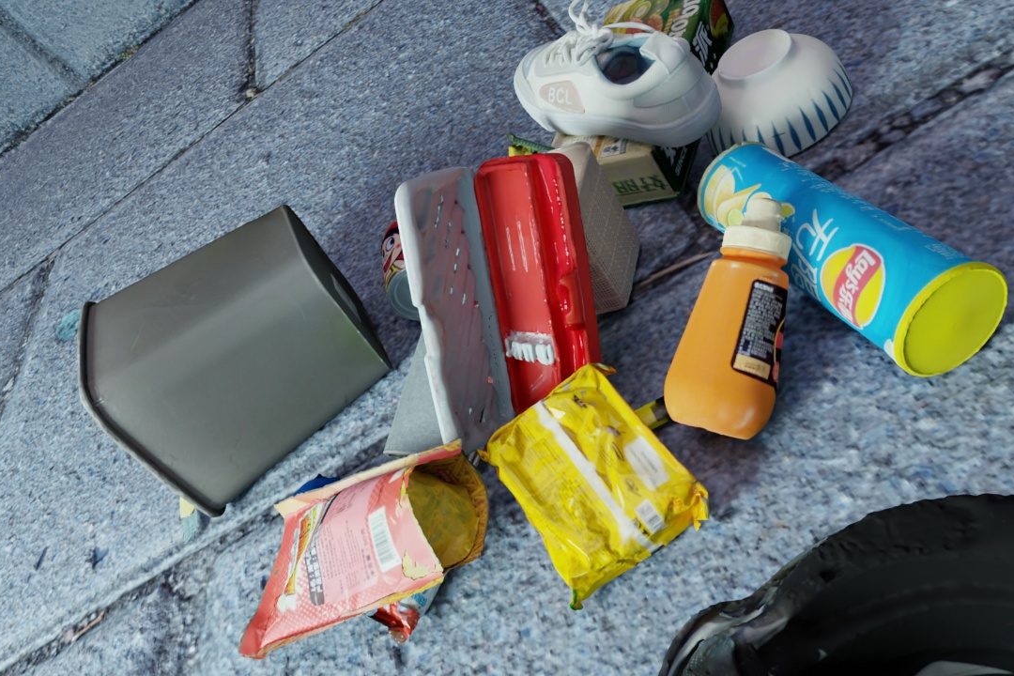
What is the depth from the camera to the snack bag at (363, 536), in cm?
61.7
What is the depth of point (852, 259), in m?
0.522
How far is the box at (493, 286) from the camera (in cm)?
59.1
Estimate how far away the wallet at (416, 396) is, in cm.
70.6
